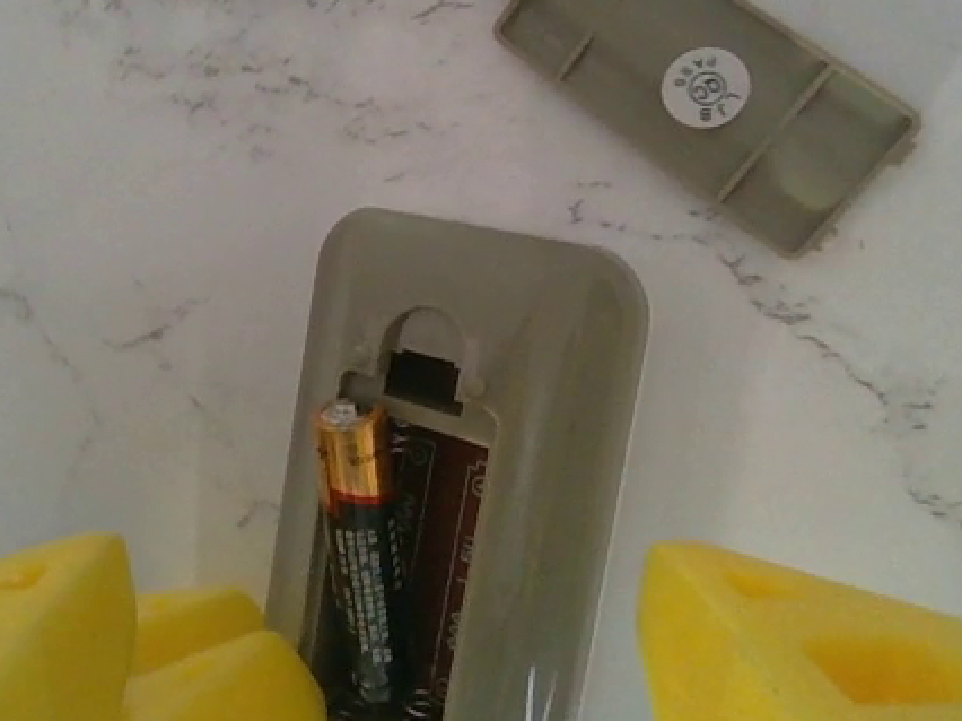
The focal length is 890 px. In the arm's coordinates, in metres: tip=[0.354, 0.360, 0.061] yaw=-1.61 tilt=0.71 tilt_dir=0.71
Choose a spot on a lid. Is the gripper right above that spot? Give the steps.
Lid: at (746, 109)
Spot straight below the gripper: (485, 532)
Offset right in the image ≈ 0.030 m
Offset up in the image ≈ 0.055 m
Image right, in the arm's axes = (cos(yaw), sin(yaw)) = (cos(-1.61), sin(-1.61)) = (-0.039, -0.999)
Image up, in the arm's axes = (-sin(yaw), cos(yaw)) = (0.999, -0.039)
Move = offset right × image right + offset up × image up = 0.030 × (-0.039, -0.999) + 0.055 × (0.999, -0.039) = (0.054, -0.032) m
Target = tip + move = (0.354, 0.360) + (0.054, -0.032) = (0.408, 0.328) m
Distance to move = √(0.054² + (-0.032)²) = 0.063 m
Lined up (within 0.02 m)? 0.063 ≥ 0.02, so no
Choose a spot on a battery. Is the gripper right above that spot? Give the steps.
Battery: at (353, 446)
Spot straight below the gripper: (485, 532)
Offset right in the image ≈ -0.015 m
Offset up in the image ≈ 0.010 m
Image right, in the arm's axes = (cos(yaw), sin(yaw)) = (cos(-1.61), sin(-1.61)) = (-0.039, -0.999)
Image up, in the arm's axes = (-sin(yaw), cos(yaw)) = (0.999, -0.039)
Move = offset right × image right + offset up × image up = -0.015 × (-0.039, -0.999) + 0.010 × (0.999, -0.039) = (0.011, 0.015) m
Target = tip + move = (0.354, 0.360) + (0.011, 0.015) = (0.365, 0.375) m
Distance to move = √(0.011² + 0.015²) = 0.019 m
Lined up (within 0.02 m)? 0.019 < 0.02, so yes
